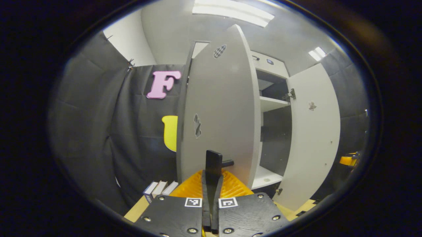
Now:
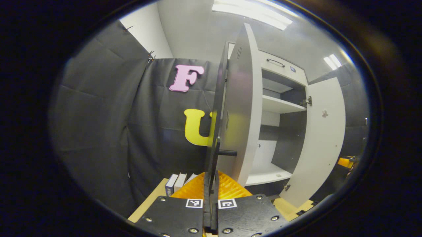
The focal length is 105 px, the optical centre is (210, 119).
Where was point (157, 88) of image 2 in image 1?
[135, 96]
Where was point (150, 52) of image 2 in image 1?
[130, 61]
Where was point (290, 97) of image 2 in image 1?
[272, 93]
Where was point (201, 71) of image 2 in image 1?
[178, 76]
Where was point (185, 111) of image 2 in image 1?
[163, 118]
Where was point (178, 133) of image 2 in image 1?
[157, 141]
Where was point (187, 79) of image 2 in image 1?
[164, 86]
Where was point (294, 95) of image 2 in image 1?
[276, 90]
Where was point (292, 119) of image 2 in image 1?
[275, 116]
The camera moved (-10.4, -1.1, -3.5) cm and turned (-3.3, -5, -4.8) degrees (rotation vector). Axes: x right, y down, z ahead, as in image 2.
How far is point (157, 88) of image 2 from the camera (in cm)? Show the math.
In image 1: (135, 96)
Lens distortion: too large to triangulate
Depth by eye ~ 82.8 cm
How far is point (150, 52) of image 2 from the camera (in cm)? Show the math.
In image 1: (130, 61)
Lens distortion: too large to triangulate
Depth by eye ~ 83.6 cm
